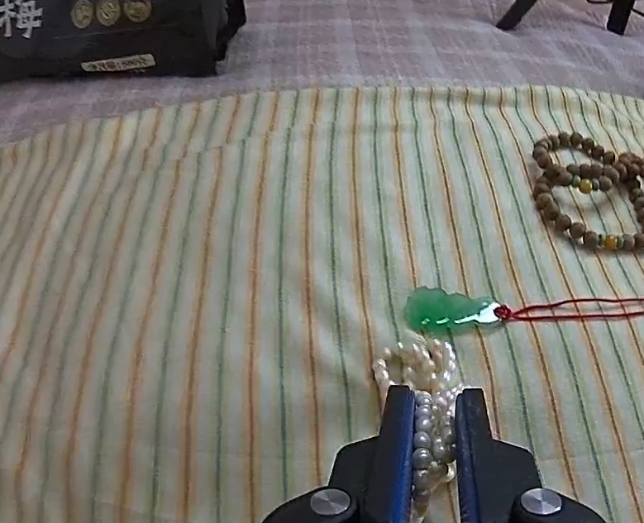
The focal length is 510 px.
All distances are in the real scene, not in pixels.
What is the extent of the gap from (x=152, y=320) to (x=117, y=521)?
66mm

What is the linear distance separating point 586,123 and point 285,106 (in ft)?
0.510

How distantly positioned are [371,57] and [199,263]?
0.556 feet

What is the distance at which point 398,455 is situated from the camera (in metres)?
0.090

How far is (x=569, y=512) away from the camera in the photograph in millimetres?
67

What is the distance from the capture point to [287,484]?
0.421ft

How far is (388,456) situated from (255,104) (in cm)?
19.0

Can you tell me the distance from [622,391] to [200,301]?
0.467ft

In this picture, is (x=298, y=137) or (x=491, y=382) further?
(x=298, y=137)

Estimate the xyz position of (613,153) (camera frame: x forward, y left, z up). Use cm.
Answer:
(21.2, -13.7, 5.4)

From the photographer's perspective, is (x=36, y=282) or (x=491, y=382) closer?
(x=491, y=382)

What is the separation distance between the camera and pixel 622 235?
0.591 feet

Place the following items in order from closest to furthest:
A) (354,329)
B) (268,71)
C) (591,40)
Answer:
1. (354,329)
2. (268,71)
3. (591,40)

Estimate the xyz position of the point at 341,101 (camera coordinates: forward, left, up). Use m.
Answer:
(0.237, -0.007, 0.077)

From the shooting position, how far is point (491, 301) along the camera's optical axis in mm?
165

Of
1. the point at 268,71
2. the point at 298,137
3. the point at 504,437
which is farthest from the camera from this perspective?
the point at 268,71

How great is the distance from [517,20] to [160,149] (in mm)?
270

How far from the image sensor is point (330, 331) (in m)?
0.159

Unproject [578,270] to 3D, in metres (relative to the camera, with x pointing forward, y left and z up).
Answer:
(0.173, -0.095, -0.003)

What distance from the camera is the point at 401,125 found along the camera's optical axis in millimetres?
227

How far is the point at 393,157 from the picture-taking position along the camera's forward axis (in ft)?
0.701

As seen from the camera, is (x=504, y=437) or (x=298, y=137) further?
(x=298, y=137)

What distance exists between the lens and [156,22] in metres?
0.242
